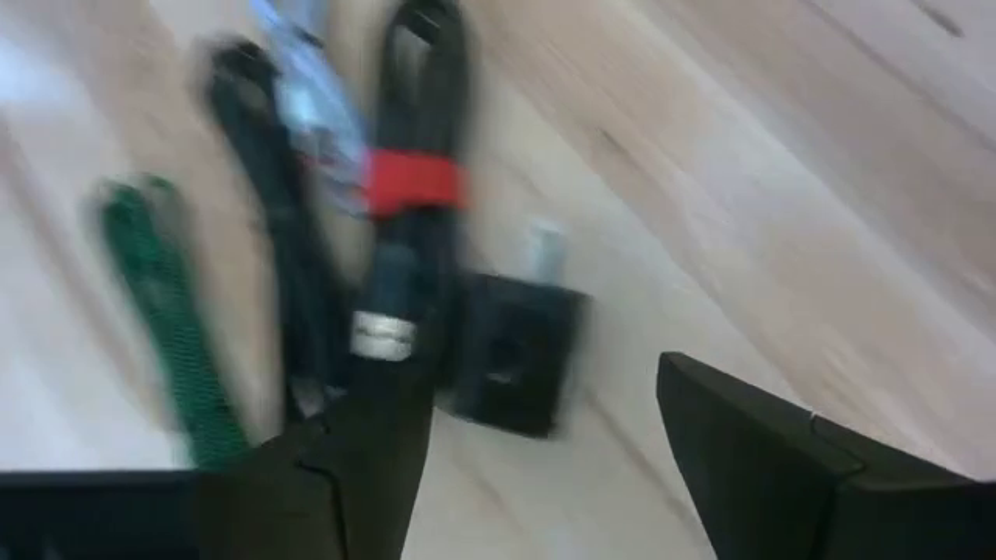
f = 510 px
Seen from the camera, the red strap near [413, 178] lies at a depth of 14.7 cm.
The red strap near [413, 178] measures 1.6 cm across.
